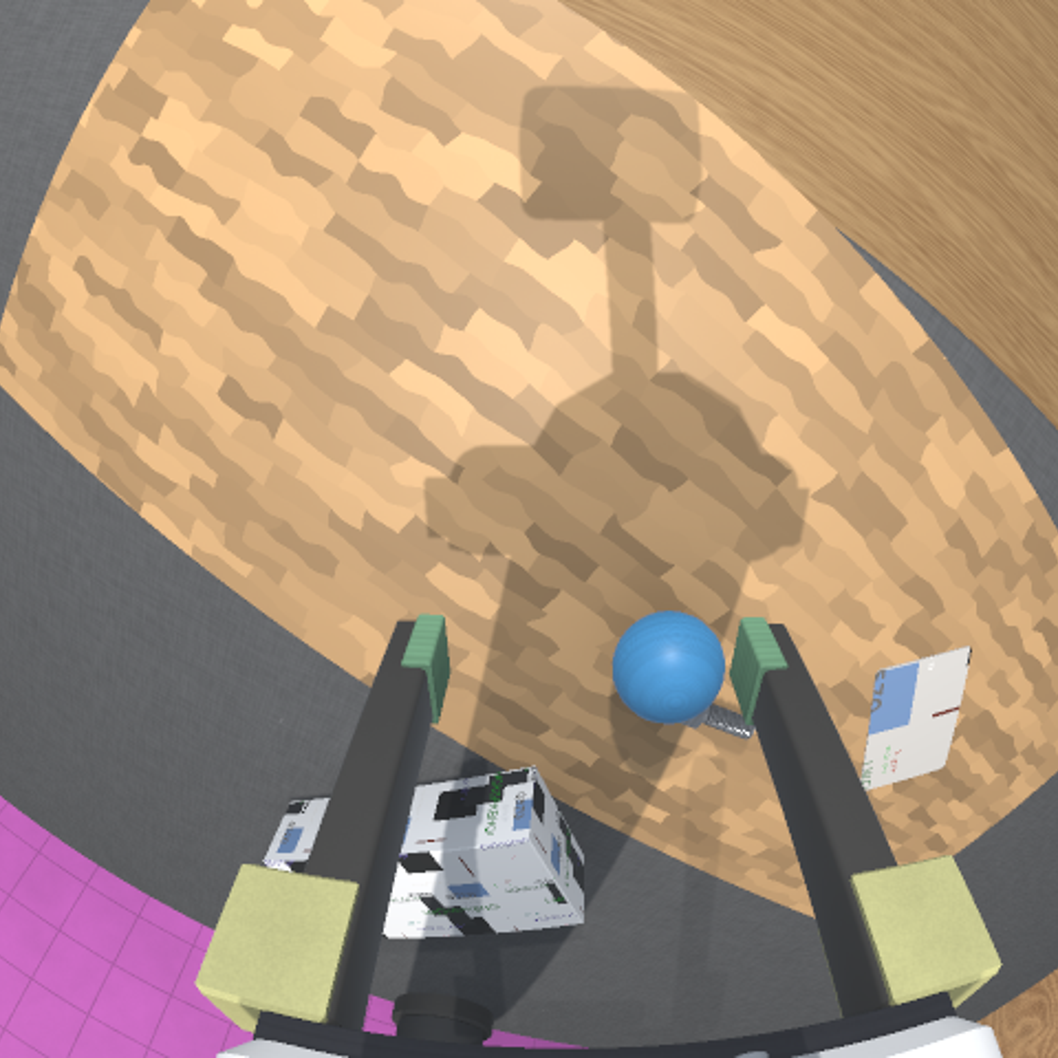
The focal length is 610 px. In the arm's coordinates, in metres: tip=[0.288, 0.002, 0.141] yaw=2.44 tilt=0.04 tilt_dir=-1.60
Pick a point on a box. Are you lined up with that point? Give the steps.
Box: at (468, 858)
Going straight down, the gripper lands at: (589, 548)
Gap right in the image ≈ -0.048 m
Gap up in the image ≈ -0.132 m
Image right, in the arm's axes = (cos(yaw), sin(yaw)) = (cos(2.44), sin(2.44)) = (-0.764, 0.645)
Image up, in the arm's axes = (-sin(yaw), cos(yaw)) = (-0.645, -0.764)
Move = gap right × image right + gap up × image up = -0.048 × (-0.764, 0.645) + (-0.132) × (-0.645, -0.764) = (0.122, 0.070) m
Target = tip + move = (0.288, 0.002) + (0.122, 0.070) = (0.410, 0.072) m
Distance to move = √(0.122² + 0.070²) = 0.141 m
Lined up (within 0.02 m)? 0.141 ≥ 0.02, so no
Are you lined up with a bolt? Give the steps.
Bolt: at (724, 721)
Going straight down, the gripper lands at: (589, 548)
Gap right in the image ≈ 0.061 m
Gap up in the image ≈ -0.075 m
Image right, in the arm's axes = (cos(yaw), sin(yaw)) = (cos(2.44), sin(2.44)) = (-0.764, 0.645)
Image up, in the arm's axes = (-sin(yaw), cos(yaw)) = (-0.645, -0.764)
Move = gap right × image right + gap up × image up = 0.061 × (-0.764, 0.645) + (-0.075) × (-0.645, -0.764) = (0.002, 0.097) m
Target = tip + move = (0.288, 0.002) + (0.002, 0.097) = (0.290, 0.099) m
Distance to move = √(0.002² + 0.097²) = 0.097 m
Lined up (within 0.02 m)? 0.097 ≥ 0.02, so no
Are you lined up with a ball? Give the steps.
Ball: at (668, 666)
Going straight down, the gripper lands at: (589, 548)
Gap right in the image ≈ 0.028 m
Gap up in the image ≈ -0.026 m
Image right, in the arm's axes = (cos(yaw), sin(yaw)) = (cos(2.44), sin(2.44)) = (-0.764, 0.645)
Image up, in the arm's axes = (-sin(yaw), cos(yaw)) = (-0.645, -0.764)
Move = gap right × image right + gap up × image up = 0.028 × (-0.764, 0.645) + (-0.026) × (-0.645, -0.764) = (-0.005, 0.038) m
Target = tip + move = (0.288, 0.002) + (-0.005, 0.038) = (0.283, 0.040) m
Distance to move = √((-0.005)² + 0.038²) = 0.038 m
Lined up (within 0.02 m)? 0.038 ≥ 0.02, so no
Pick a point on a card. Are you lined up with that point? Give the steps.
Card: at (913, 717)
Going straight down, the gripper lands at: (589, 548)
Gap right in the image ≈ 0.167 m
Gap up in the image ≈ -0.091 m
Image right, in the arm's axes = (cos(yaw), sin(yaw)) = (cos(2.44), sin(2.44)) = (-0.764, 0.645)
Image up, in the arm's axes = (-sin(yaw), cos(yaw)) = (-0.645, -0.764)
Move = gap right × image right + gap up × image up = 0.167 × (-0.764, 0.645) + (-0.091) × (-0.645, -0.764) = (-0.069, 0.177) m
Target = tip + move = (0.288, 0.002) + (-0.069, 0.177) = (0.219, 0.179) m
Distance to move = √((-0.069)² + 0.177²) = 0.190 m
Lined up (within 0.02 m)? 0.190 ≥ 0.02, so no
